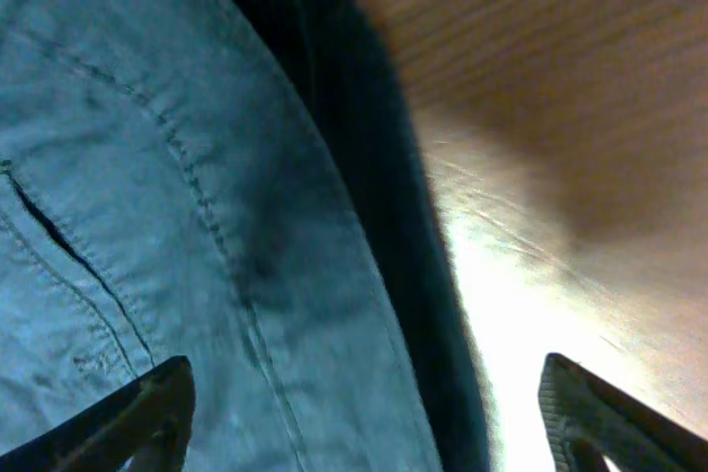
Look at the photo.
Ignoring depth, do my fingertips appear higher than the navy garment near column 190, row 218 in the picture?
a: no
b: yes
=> a
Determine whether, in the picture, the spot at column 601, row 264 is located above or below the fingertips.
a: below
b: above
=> b
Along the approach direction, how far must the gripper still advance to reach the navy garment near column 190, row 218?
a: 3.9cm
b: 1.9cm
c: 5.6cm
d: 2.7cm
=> c
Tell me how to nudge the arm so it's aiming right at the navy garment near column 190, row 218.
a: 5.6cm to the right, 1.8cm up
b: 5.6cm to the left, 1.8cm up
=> b
